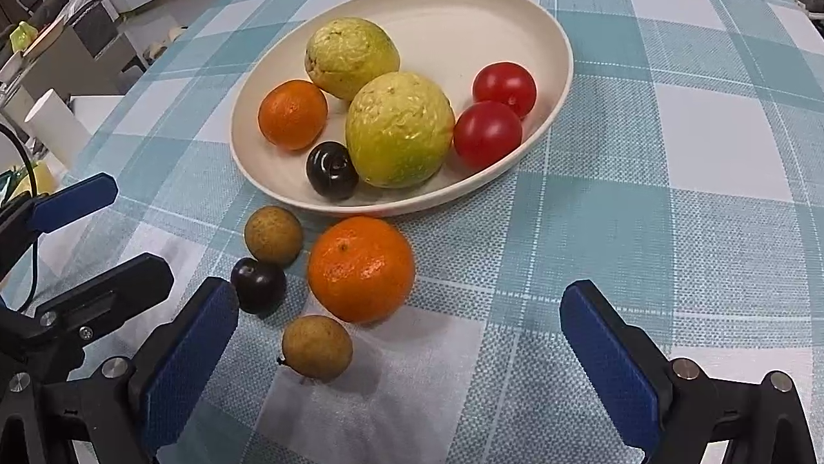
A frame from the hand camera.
### In a mirrored, selfie-style preview of this shot, which way from the red tomato at x=503, y=82 is the orange at x=360, y=263: right or left?
right

### With the camera looking straight north, which compass direction, west or east, leads from the red tomato at x=503, y=82 toward the orange at x=360, y=263?
west

### If you crop this photo from the bottom edge upward, is the red tomato at x=503, y=82 the last of the two to be cut away, compared with the orange at x=360, y=263?
yes

